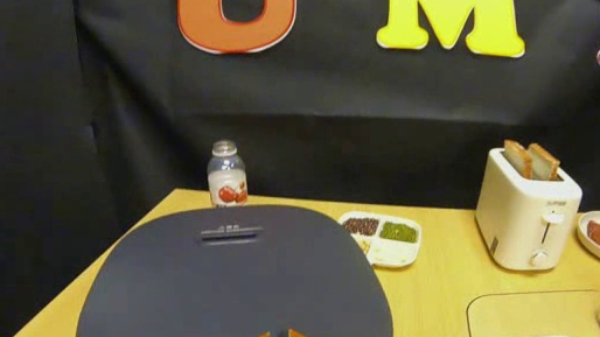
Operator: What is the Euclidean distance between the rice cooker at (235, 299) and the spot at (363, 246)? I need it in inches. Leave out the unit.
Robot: 15.7
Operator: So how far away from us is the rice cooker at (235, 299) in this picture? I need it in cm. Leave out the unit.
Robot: 19.4
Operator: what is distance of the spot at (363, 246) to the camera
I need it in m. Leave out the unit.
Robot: 0.566
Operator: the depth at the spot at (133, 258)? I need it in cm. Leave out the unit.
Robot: 22.7
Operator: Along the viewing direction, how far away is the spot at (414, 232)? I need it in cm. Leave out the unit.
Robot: 60.9
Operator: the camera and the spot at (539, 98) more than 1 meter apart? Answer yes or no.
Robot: No
